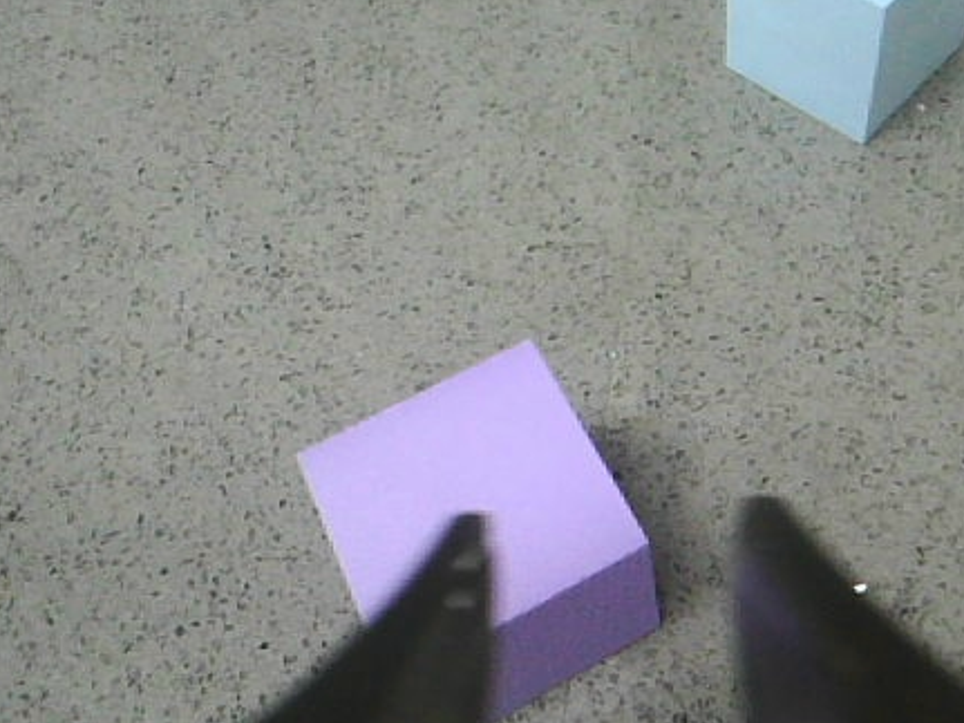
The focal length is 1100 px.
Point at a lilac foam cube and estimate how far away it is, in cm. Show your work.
Location: (493, 442)
Opposite edges: (407, 401), (561, 679)
Apparent size = sqrt((561 - 407)**2 + (679 - 401)**2) = 318 px
Real size ~ 7.9 cm
Distance = focal length * real size / apparent size = 1100 * 7.9 / 318 = 27.3 cm
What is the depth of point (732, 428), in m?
0.32
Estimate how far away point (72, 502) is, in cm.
31.8
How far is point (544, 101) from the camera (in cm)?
39.0
